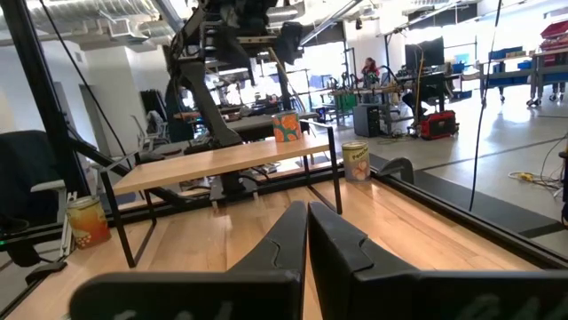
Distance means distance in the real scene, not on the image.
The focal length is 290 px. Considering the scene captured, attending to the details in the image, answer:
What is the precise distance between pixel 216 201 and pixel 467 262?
1.794 ft

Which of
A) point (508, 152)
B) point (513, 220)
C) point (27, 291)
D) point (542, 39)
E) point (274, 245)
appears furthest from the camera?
point (542, 39)

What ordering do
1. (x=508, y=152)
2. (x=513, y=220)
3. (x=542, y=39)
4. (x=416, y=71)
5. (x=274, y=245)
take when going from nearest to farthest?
(x=274, y=245), (x=513, y=220), (x=508, y=152), (x=416, y=71), (x=542, y=39)

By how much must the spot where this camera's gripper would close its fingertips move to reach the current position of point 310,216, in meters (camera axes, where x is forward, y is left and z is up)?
(-0.017, 0.002, 0.001)

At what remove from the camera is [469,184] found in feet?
8.762

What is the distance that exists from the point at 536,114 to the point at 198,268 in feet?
20.350

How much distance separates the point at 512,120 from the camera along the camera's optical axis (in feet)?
15.225

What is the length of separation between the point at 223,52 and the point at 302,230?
45.3cm

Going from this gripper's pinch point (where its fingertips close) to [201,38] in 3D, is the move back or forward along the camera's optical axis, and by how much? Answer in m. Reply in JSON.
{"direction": "forward", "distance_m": 0.348}

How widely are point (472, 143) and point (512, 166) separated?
1.001 metres

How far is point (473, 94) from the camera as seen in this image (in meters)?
5.190

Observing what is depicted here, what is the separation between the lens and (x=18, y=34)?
60.0 cm

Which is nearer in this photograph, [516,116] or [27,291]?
[27,291]

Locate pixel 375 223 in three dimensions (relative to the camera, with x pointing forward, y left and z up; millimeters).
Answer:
(526, -172, -112)

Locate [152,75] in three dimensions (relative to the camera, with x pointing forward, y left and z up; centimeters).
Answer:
(478.1, 217.0, 145.2)

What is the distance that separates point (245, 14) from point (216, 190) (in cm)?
45.0

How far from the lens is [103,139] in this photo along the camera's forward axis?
4759mm

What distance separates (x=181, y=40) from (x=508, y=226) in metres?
2.272

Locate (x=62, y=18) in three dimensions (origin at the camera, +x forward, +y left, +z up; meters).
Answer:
(3.570, 2.751, 1.801)

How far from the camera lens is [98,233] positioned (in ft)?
2.055

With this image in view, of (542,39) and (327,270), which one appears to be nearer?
(327,270)

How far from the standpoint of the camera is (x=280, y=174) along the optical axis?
2.718 ft

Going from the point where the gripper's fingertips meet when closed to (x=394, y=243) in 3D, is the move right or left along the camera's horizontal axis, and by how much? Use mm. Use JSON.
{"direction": "right", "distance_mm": 169}

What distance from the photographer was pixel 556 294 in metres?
0.035

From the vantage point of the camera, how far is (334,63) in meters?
4.976

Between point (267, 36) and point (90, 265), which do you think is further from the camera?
point (90, 265)

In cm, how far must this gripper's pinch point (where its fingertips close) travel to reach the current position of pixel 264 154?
44.2
